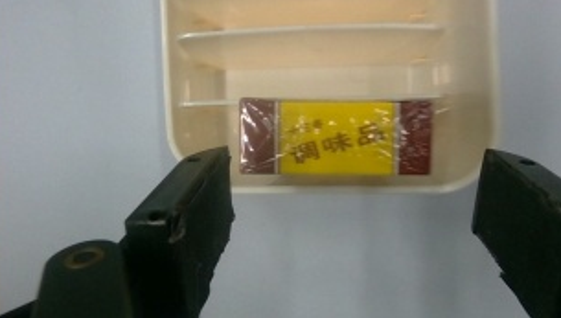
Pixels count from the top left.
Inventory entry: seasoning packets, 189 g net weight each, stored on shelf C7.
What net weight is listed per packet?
189 g
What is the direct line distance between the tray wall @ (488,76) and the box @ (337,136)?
0.073 metres
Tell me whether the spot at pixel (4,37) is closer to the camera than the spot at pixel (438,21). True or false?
False
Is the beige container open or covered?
The beige container is open at the top.
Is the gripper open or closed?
Open, jaws apart.
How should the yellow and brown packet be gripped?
Gently, without crushing or tearing it.
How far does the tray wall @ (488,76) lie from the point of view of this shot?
0.147 metres
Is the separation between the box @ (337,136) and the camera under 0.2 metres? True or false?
True
